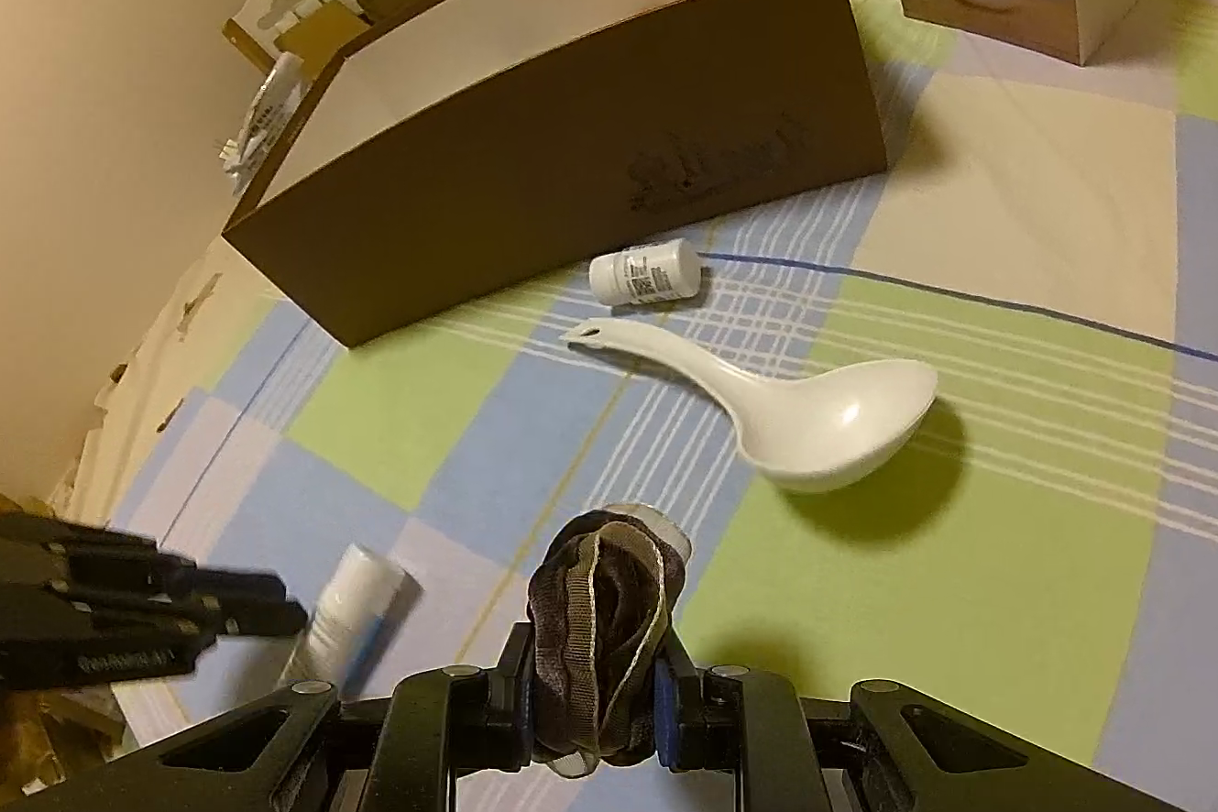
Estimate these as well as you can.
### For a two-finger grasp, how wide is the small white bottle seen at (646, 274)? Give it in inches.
1.1

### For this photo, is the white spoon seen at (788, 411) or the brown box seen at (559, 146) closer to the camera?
white spoon

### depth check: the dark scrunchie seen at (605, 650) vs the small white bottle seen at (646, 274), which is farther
small white bottle

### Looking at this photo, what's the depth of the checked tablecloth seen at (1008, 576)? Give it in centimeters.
18.5

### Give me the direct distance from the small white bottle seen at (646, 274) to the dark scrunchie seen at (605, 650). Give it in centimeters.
21.5

